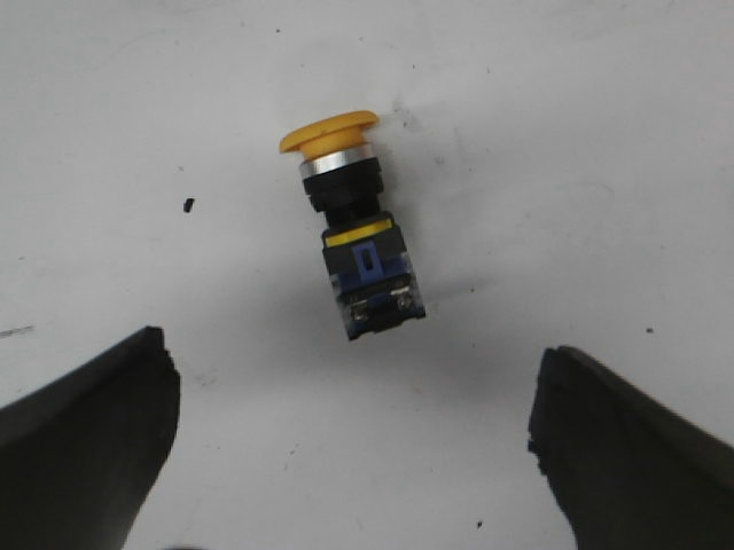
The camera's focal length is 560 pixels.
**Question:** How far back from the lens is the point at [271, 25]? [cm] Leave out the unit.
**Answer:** 22.4

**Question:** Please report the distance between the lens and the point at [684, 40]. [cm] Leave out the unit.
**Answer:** 22.9

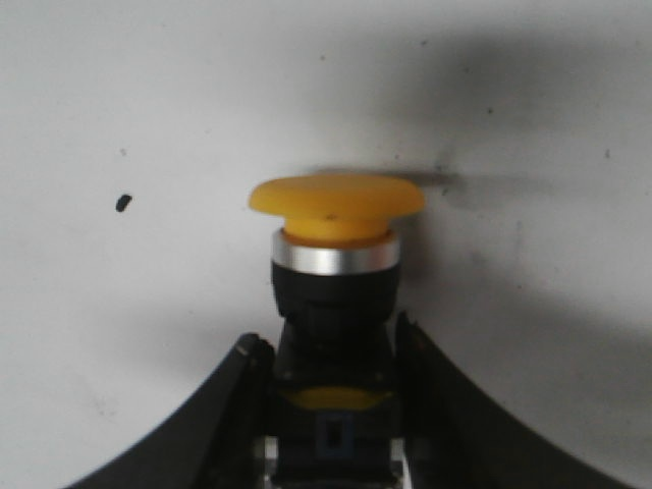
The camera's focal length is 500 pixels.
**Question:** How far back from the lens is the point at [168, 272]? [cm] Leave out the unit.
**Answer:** 15.3

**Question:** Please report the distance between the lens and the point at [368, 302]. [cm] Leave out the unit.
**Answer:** 10.6

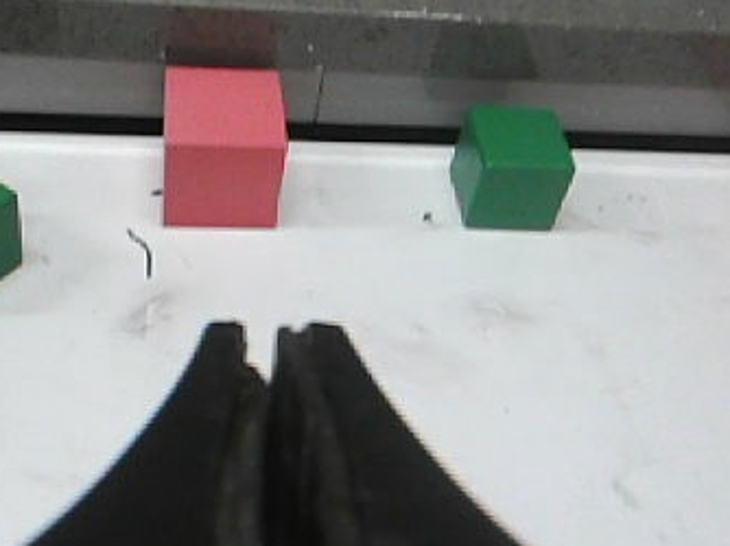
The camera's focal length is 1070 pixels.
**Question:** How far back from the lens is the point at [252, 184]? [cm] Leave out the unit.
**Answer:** 52.4

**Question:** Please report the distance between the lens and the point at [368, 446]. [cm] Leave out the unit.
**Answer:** 9.4

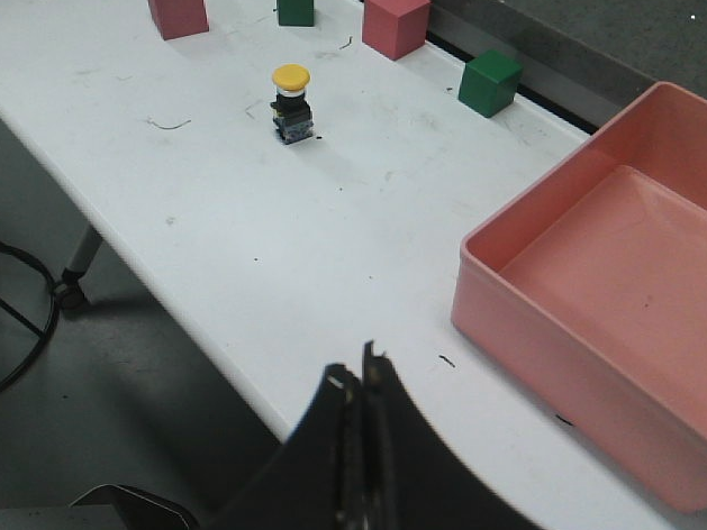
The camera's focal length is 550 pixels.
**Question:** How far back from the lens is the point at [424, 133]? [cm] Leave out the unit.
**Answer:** 62.9

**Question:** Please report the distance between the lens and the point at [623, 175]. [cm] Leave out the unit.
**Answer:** 59.4

